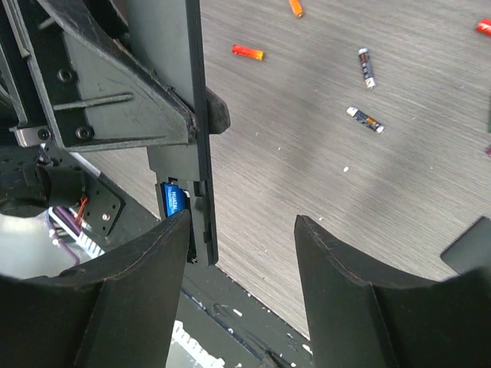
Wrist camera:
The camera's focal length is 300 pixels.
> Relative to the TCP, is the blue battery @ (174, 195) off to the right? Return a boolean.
False
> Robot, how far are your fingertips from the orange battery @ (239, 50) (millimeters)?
285 mm
